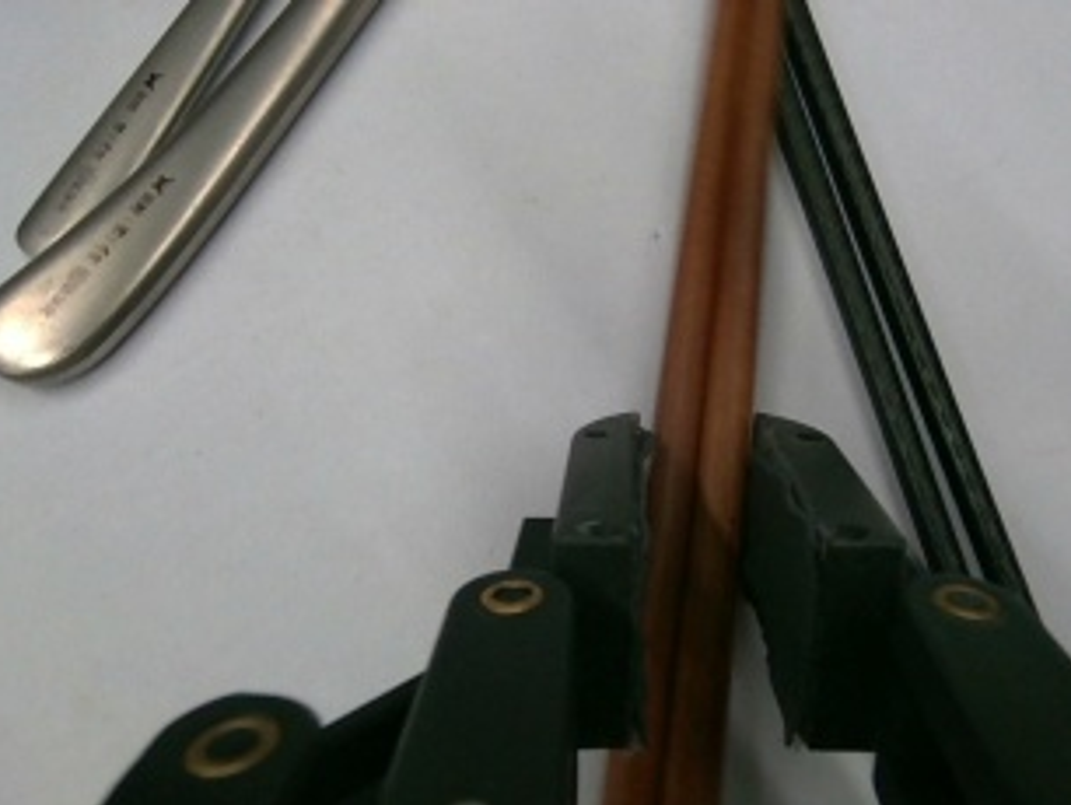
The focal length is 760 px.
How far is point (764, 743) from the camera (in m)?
0.092
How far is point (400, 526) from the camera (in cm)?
11.2
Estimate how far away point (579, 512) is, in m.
0.074
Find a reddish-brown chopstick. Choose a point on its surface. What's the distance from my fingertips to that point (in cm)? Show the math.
Where the fingertips would meet: pixel (679, 464), depth: about 11.2 cm
Reddish-brown chopstick: pixel (705, 404), depth: about 9.4 cm
Ahead = object depth - fingertip depth = 9.4 - 11.2 = -1.8 cm
Right of the fingertips: about 0.2 cm
Down from the fingertips: about -0.8 cm
Distance = sqrt(ahead^2 + right^2 + down^2) = sqrt((-1.8)^2 + 0.2^2 + (-0.8)^2) = 2.0 cm
